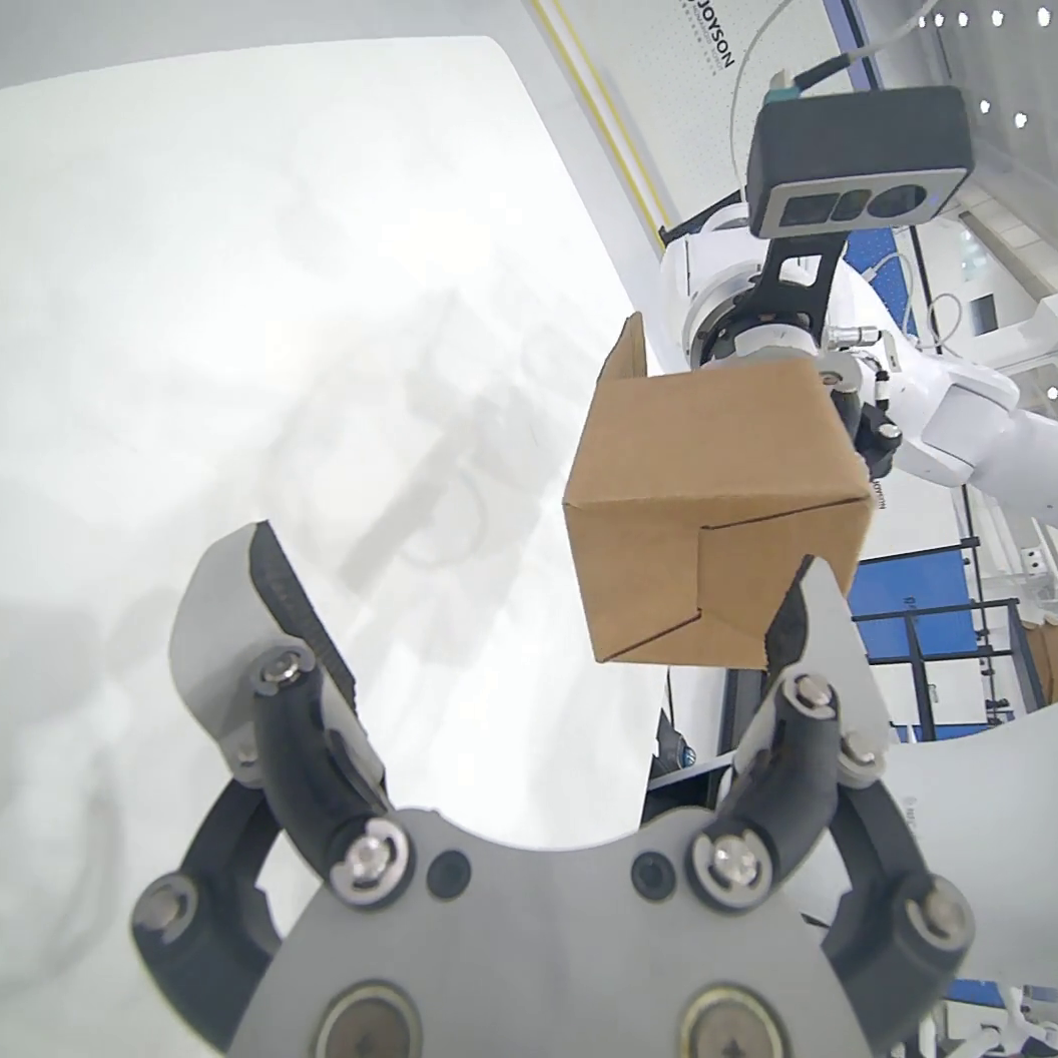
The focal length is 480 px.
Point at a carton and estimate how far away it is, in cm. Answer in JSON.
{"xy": [716, 481], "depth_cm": 12.7}
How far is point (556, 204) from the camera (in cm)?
51.8
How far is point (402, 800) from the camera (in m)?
0.246
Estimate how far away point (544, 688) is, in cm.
35.7
